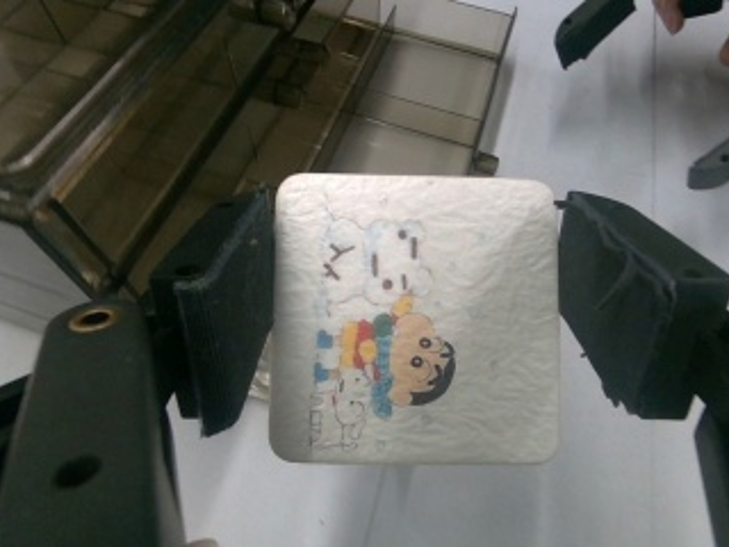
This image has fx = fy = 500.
Depth of the square white cartoon-printed card @ column 418, row 320 from the viewer? Roughly is fine. Answer in a sentence.

Along the camera's viewing axis, the square white cartoon-printed card @ column 418, row 320 is 9 centimeters out.

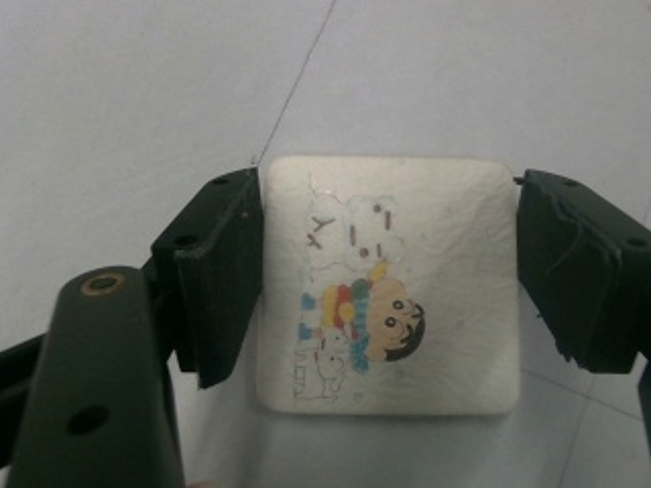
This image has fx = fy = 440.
Depth of the white cartoon tile @ column 391, row 283 from the viewer? Roughly is fine. Answer in a sentence.

Along the camera's viewing axis, the white cartoon tile @ column 391, row 283 is 9 centimeters out.

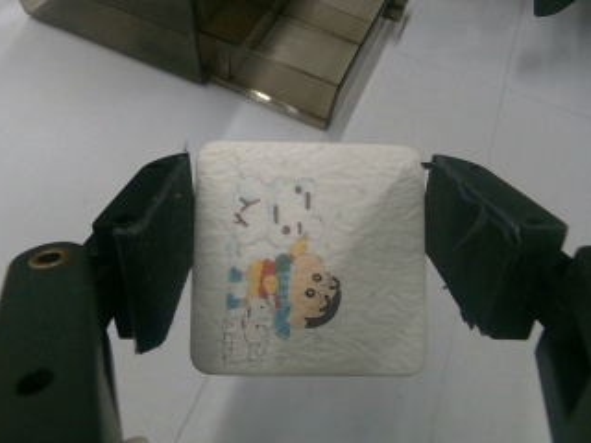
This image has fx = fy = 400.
Depth of the point at column 578, row 314 from the viewer? Roughly is fine. Answer in a sentence.

Along the camera's viewing axis, the point at column 578, row 314 is 6 centimeters out.

